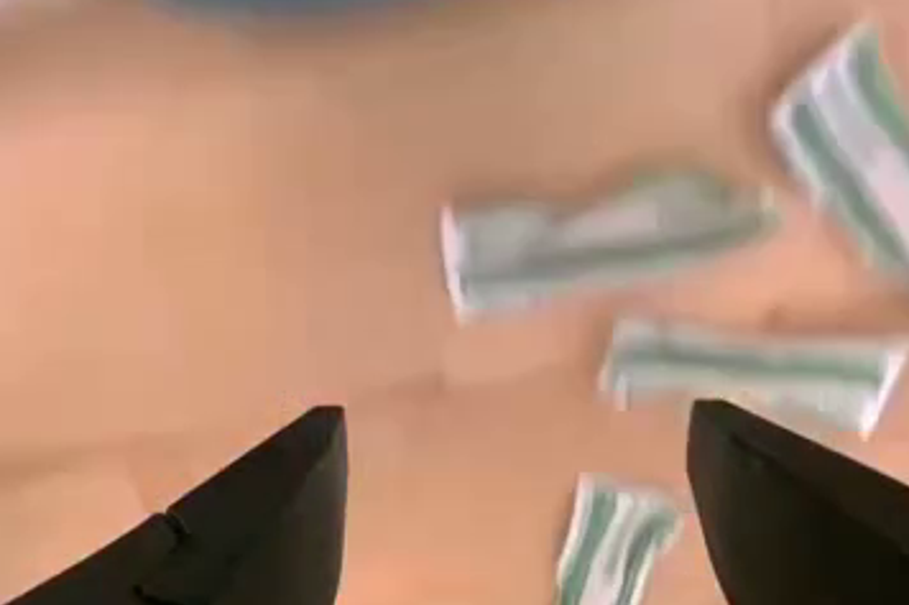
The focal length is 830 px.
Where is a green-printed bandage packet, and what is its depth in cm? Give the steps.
Position in the image: (805, 379)
Edges: (604, 366), (894, 387)
Span in the image = √((894 - 604)² + (387 - 366)²) = 291 px
Real span ≈ 8.3 cm
Depth = focal length · real span / span in the image = 830 · 8.3 / 291 = 23.7 cm
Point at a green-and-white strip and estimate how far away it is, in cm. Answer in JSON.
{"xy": [846, 128], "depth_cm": 20.8}
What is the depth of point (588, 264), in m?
0.214
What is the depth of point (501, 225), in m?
0.210
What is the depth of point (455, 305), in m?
0.216
